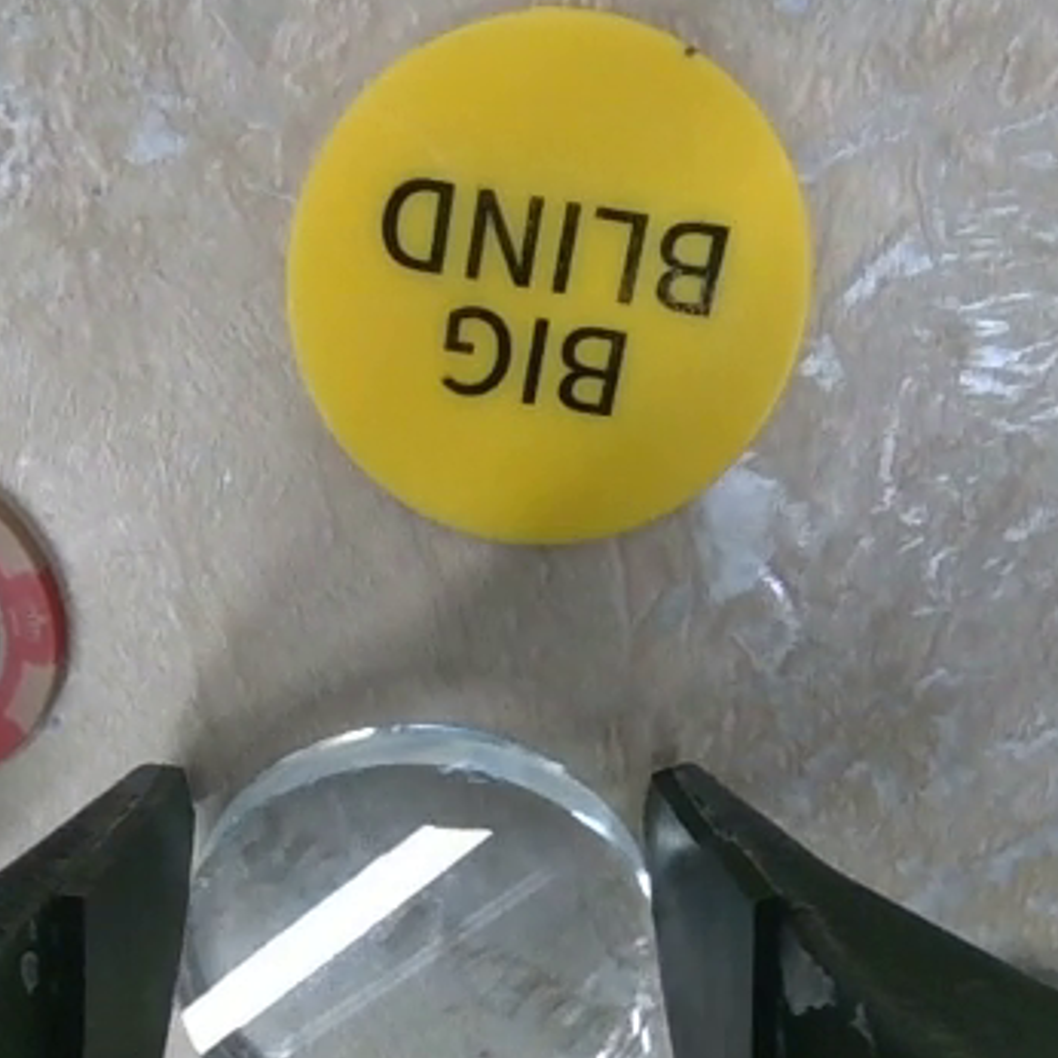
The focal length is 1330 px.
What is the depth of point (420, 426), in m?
0.132
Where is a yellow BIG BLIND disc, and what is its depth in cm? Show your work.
Pixel: (545, 240)
Opposite edges: (548, 7), (548, 542)
Apparent size = 542 - 7 = 535 px
Actual size ≈ 5.0 cm
Distance = focal length · actual size / apparent size = 1330 · 5.0 / 535 = 12.4 cm
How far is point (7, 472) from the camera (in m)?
0.142
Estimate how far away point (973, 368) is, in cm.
13.2
